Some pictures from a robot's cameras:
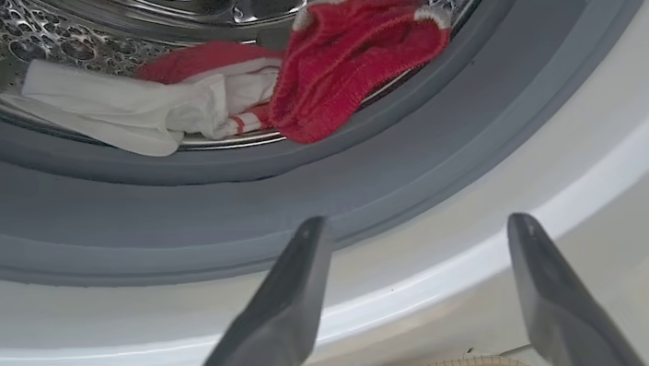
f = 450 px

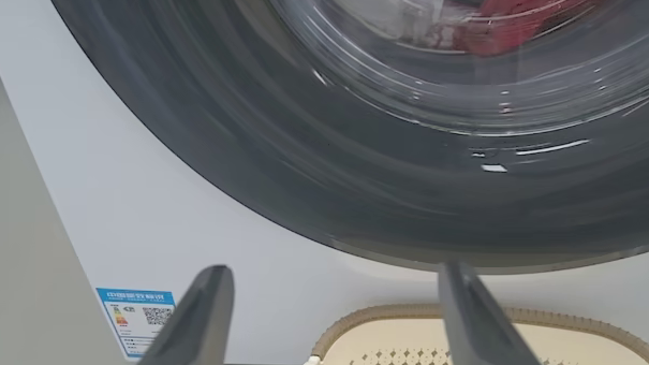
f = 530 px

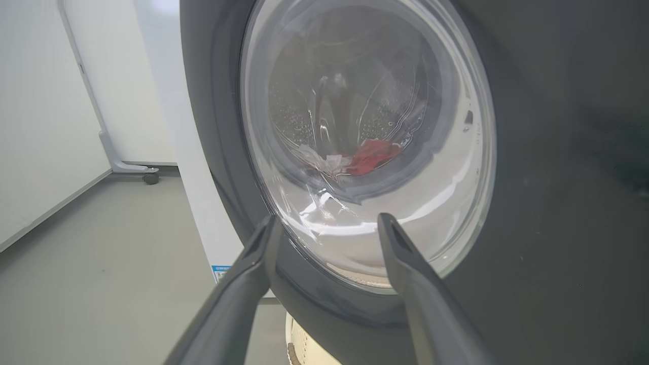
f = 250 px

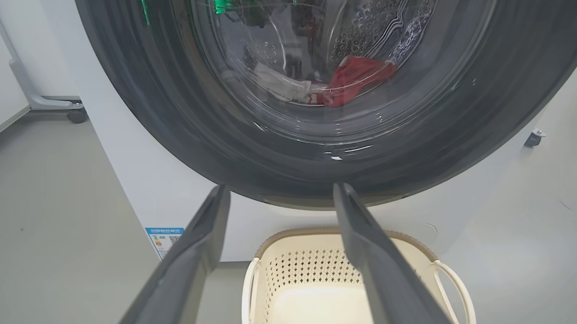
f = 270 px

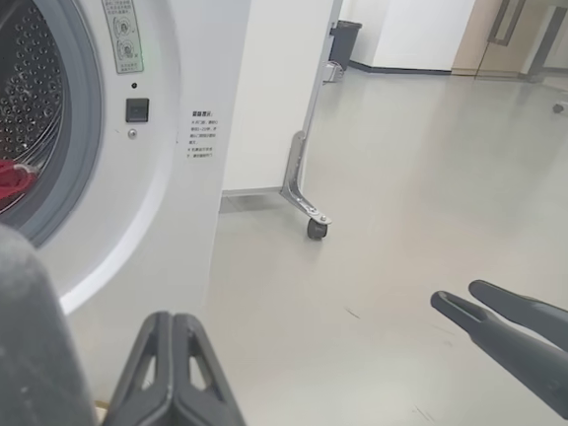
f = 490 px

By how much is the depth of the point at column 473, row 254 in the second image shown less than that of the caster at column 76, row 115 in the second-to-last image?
437 mm

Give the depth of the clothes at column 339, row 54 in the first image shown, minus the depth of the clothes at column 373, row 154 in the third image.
-223 mm

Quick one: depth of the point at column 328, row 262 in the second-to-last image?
454 mm

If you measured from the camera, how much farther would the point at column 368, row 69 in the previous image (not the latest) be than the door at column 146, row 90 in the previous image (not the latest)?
121 mm

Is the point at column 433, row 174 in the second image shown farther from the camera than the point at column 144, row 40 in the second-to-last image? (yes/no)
yes

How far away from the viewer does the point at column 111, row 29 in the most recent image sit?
358 mm

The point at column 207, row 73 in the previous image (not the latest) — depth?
270 mm

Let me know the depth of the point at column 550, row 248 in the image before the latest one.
583 mm

